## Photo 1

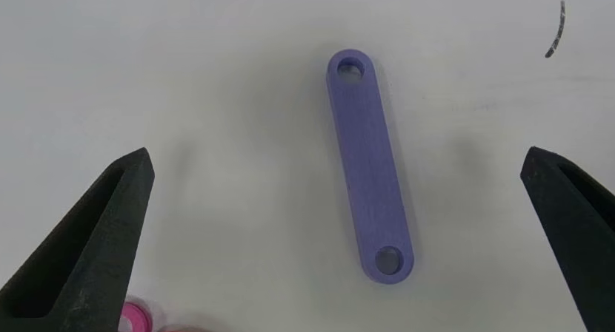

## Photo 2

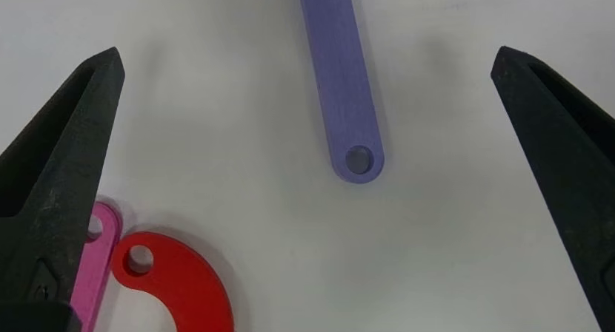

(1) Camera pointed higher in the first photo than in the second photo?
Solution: Yes.
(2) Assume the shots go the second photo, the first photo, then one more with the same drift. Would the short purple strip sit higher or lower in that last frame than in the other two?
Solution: Lower.
